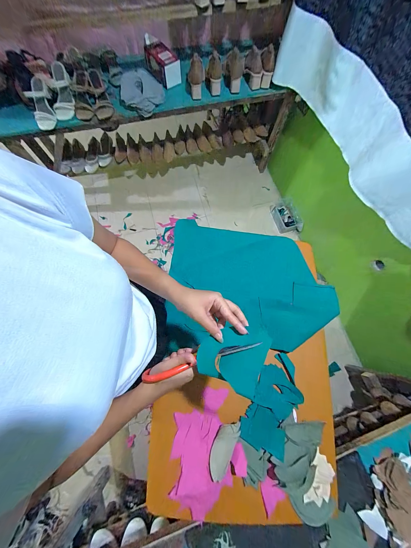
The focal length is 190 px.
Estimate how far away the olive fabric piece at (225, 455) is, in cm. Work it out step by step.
Endpoints: (235, 422), (214, 482)
True span: about 15.4 cm
Span in the image = sqrt((235 - 214)^2 + (482 - 422)^2) = 64 px
Distance = focal length * true span / span in the image = 190 * 15.4 / 64 = 45.7 cm
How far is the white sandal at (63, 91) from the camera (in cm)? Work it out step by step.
Endpoints: (59, 62), (62, 121)
True span: about 29.1 cm
Span in the image = sqrt((62 - 59)^2 + (121 - 62)^2) = 59 px
Distance = focal length * true span / span in the image = 190 * 29.1 / 59 = 93.7 cm
